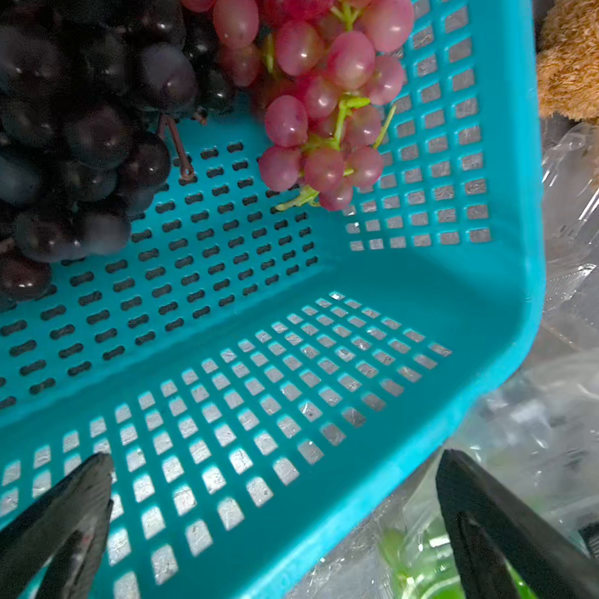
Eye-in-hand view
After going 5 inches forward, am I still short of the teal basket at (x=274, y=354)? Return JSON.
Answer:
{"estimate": false}
